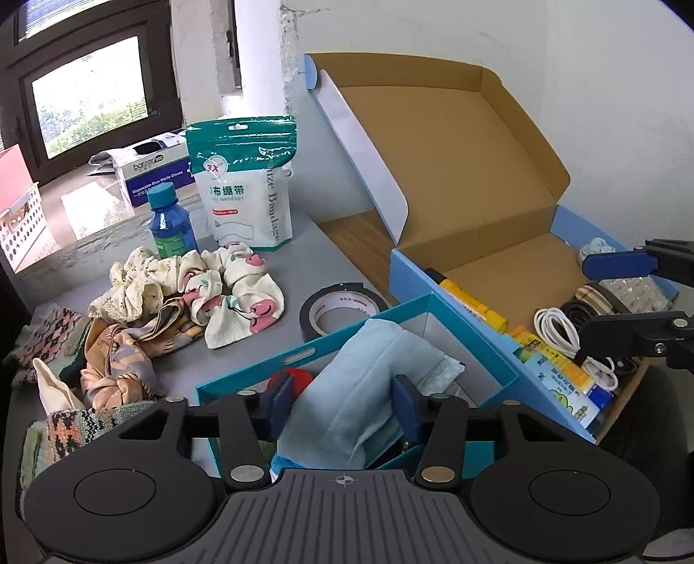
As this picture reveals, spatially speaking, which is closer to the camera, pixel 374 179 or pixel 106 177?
pixel 374 179

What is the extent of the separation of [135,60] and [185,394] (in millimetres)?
1231

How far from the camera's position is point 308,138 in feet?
1.280

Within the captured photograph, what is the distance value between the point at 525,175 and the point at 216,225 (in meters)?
0.429

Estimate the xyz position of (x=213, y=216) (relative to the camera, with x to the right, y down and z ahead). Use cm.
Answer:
(-14.0, -9.3, 32.3)

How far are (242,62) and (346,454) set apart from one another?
2.205 ft

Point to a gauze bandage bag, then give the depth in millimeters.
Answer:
[247, 187], 295 millimeters

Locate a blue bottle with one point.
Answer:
[169,226]

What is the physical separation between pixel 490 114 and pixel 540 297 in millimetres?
320

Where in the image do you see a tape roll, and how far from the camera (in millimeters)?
[343, 308], 265 millimeters

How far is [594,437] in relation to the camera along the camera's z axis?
0.156 metres

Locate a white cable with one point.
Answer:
(564, 334)

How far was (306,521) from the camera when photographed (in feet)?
0.153

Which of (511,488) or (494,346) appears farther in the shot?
(494,346)

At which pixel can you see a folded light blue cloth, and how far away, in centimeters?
(369, 373), 14.7 centimeters

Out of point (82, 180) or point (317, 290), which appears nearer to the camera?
point (317, 290)

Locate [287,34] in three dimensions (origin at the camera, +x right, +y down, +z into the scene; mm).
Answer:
(-67, -322, 288)

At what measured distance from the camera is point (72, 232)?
33.5cm

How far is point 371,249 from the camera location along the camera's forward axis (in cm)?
39.9

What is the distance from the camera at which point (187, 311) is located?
0.246 metres

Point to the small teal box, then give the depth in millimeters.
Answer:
(469, 343), 187 millimeters

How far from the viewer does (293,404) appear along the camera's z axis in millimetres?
137

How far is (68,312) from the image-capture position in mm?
262
